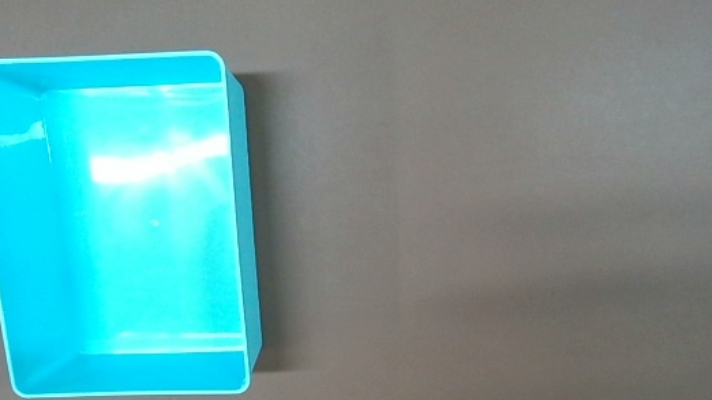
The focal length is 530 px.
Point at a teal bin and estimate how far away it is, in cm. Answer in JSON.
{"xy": [109, 159], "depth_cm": 57.9}
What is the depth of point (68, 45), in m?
0.556
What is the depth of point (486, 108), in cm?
56.7
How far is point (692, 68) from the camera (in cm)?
55.8
